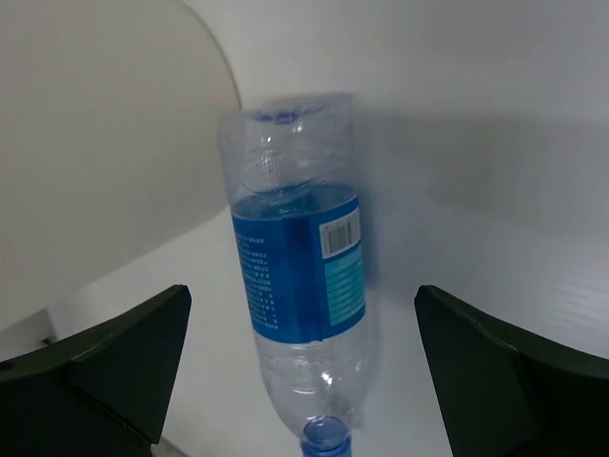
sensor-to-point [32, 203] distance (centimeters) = 14.6
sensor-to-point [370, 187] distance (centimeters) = 20.2
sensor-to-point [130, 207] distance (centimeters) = 18.6
